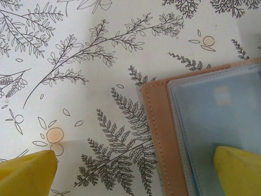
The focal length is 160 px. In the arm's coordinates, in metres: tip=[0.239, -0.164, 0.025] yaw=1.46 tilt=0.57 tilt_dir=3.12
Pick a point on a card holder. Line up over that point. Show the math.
Card holder: pixel (204, 122)
Where the gripper would land: (136, 151)
Offset right in the image ≈ 0.044 m
Offset up in the image ≈ 0.019 m
Image right, in the arm's axes = (cos(yaw), sin(yaw)) = (cos(1.46), sin(1.46)) = (0.111, 0.994)
Image up, in the arm's axes = (-sin(yaw), cos(yaw)) = (-0.994, 0.111)
Move = offset right × image right + offset up × image up = 0.044 × (0.111, 0.994) + 0.019 × (-0.994, 0.111) = (-0.014, 0.046) m
New position = tip + move = (0.239, -0.164) + (-0.014, 0.046) = (0.225, -0.118) m
Length of the move = √((-0.014)² + 0.046²) = 0.048 m
Already lined up (within 0.02 m)? 0.048 ≥ 0.02, so no
